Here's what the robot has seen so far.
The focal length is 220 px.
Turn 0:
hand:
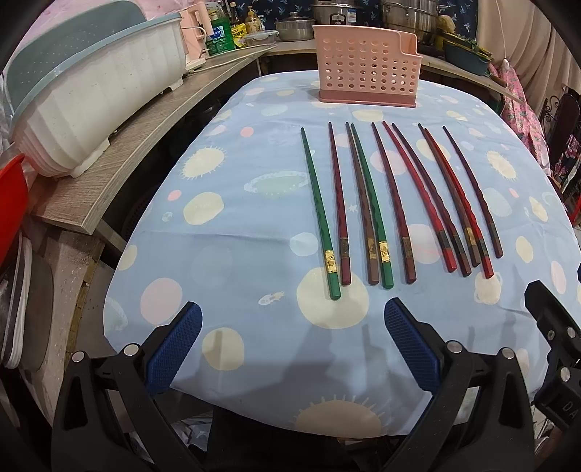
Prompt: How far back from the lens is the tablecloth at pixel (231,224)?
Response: About 21.1 centimetres

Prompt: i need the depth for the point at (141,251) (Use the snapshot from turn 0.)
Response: About 20.8 centimetres

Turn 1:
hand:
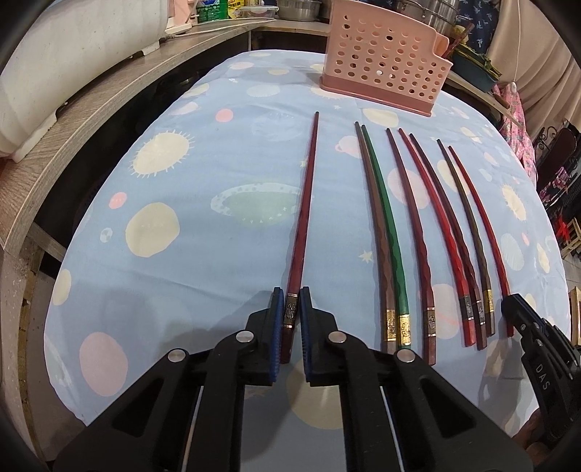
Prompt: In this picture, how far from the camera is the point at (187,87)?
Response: About 41.8 centimetres

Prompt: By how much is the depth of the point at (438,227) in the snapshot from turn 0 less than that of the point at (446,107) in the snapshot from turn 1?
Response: 13.7 centimetres

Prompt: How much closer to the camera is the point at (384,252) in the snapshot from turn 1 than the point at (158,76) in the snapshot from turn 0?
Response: 14.6 centimetres

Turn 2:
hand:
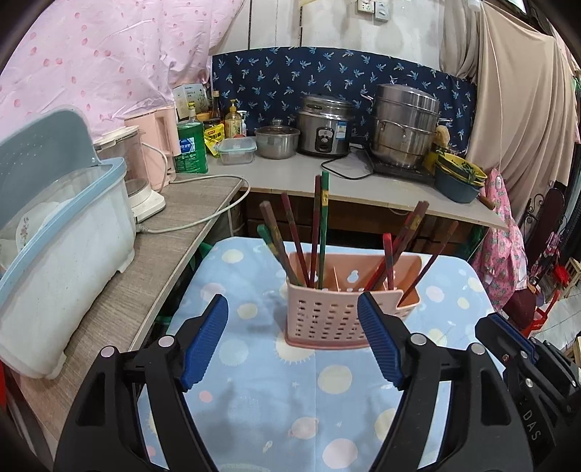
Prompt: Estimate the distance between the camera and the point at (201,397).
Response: About 23.8 centimetres

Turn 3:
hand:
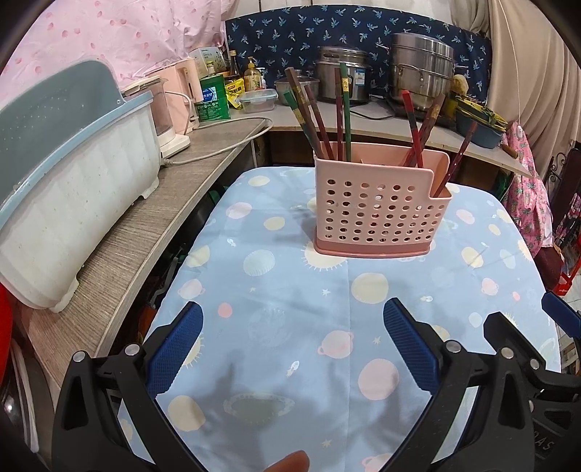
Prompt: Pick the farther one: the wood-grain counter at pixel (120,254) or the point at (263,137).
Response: The point at (263,137)

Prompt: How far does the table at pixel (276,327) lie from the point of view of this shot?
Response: About 24.8 centimetres

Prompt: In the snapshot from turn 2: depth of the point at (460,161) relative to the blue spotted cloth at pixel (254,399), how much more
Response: About 50.6 centimetres

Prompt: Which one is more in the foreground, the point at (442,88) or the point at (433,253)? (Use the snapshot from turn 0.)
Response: The point at (433,253)

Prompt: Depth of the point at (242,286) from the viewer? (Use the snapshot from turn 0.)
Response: About 17.4 centimetres

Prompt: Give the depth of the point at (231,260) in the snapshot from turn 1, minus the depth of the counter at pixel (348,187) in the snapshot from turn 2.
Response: -55.7 centimetres

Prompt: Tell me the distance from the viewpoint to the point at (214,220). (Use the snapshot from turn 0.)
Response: About 21.7 centimetres

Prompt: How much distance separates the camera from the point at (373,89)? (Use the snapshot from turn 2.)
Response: About 88.4 centimetres

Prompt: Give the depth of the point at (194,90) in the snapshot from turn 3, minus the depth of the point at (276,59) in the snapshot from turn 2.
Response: -34.7 centimetres

